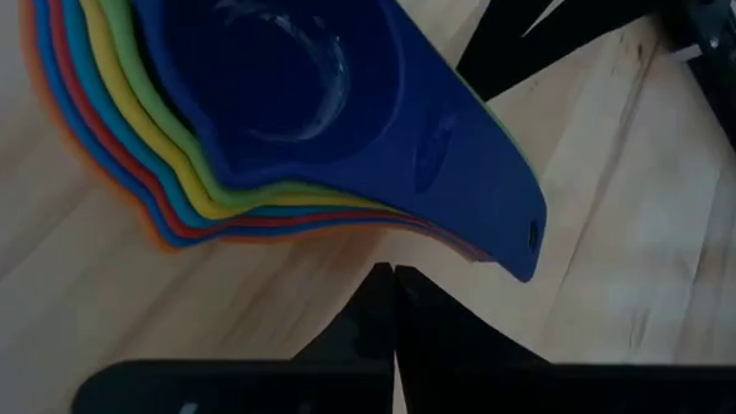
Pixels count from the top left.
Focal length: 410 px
Which has the larger depth value, the stacked handles near (478, 193) or the spot at (59, 77)? Answer: the stacked handles near (478, 193)
Please compare the spot at (144, 356) and the spot at (573, 319) and say which is nearer to the camera. Answer: the spot at (144, 356)
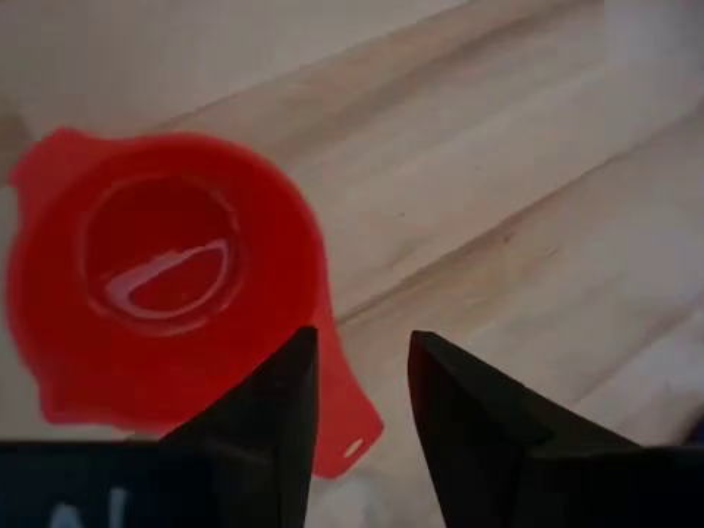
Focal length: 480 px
Which has the larger depth value, the red measuring cup near (160, 317) or the spot at (383, 91)? Answer: the spot at (383, 91)
Please compare the spot at (594, 320) and the spot at (216, 198) and say which is nearer to the camera. Answer: the spot at (216, 198)
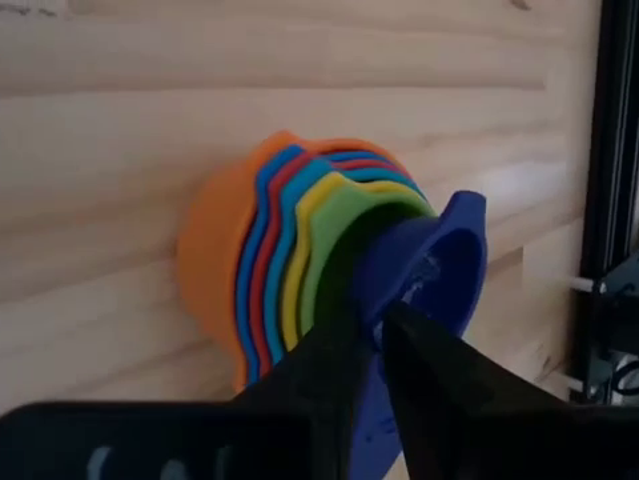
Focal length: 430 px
Which has the larger depth value, the spot at (169, 330) or the spot at (76, 202)? Answer: the spot at (169, 330)
Please compare the spot at (609, 399) and the dark blue cup near (435, 264) and say which is nearer to the camera. Answer: the dark blue cup near (435, 264)
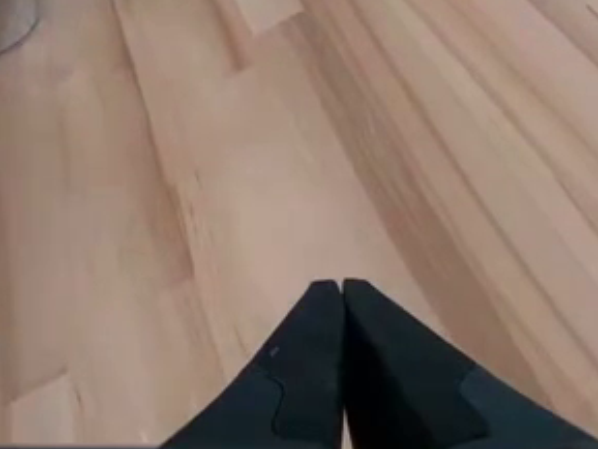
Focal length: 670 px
Which has the larger depth value, the spot at (338, 381) or the spot at (191, 373)? Answer: the spot at (191, 373)
Please compare the spot at (551, 303) and the spot at (226, 398) and say which is nearer to the camera. Answer: the spot at (226, 398)
